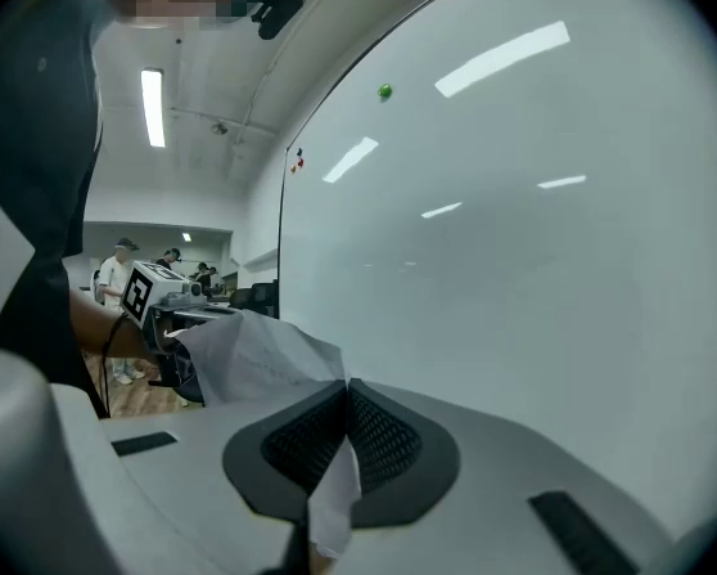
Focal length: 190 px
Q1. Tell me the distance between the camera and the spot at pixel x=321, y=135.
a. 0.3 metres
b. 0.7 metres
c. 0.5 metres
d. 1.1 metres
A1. c

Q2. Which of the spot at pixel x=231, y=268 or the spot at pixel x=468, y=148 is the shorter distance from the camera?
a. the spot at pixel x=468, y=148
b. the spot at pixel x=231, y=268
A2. a

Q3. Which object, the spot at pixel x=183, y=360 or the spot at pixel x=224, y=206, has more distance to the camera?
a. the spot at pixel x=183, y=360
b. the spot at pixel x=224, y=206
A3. b

